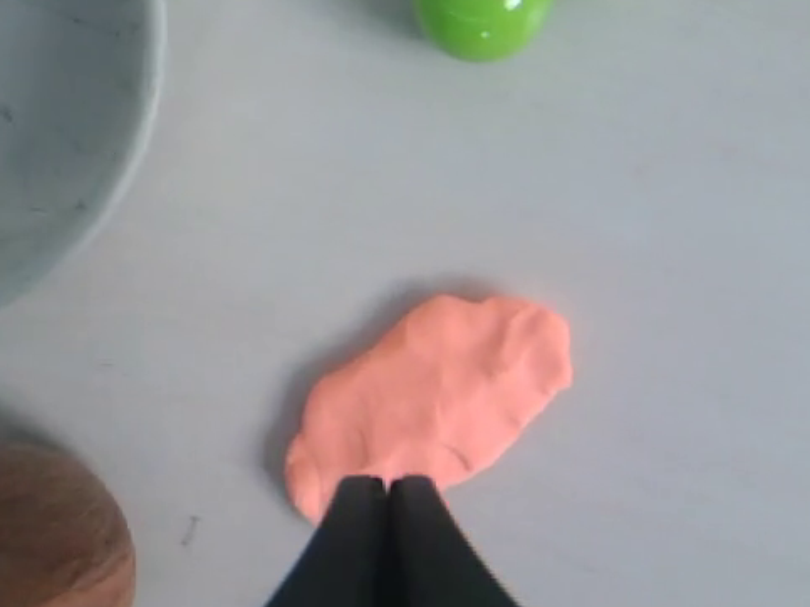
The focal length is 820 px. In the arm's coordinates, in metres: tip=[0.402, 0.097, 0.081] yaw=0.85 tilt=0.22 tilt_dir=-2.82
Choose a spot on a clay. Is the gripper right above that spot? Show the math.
Clay: at (433, 403)
Spot straight below the gripper: (449, 356)
Error right in the image ≈ -0.003 m
Error up in the image ≈ -0.012 m
Image right, in the arm's axes = (cos(yaw), sin(yaw)) = (cos(0.85), sin(0.85)) = (0.660, 0.751)
Image up, in the arm's axes = (-sin(yaw), cos(yaw)) = (-0.751, 0.660)
Move = error right × image right + error up × image up = -0.003 × (0.660, 0.751) + (-0.012) × (-0.751, 0.660) = (0.007, -0.010) m
Target = tip + move = (0.402, 0.097) + (0.007, -0.010) = (0.409, 0.087) m
Length of the move = √(0.007² + (-0.010)²) = 0.012 m
Lined up (within 0.02 m)? 0.012 < 0.02, so yes
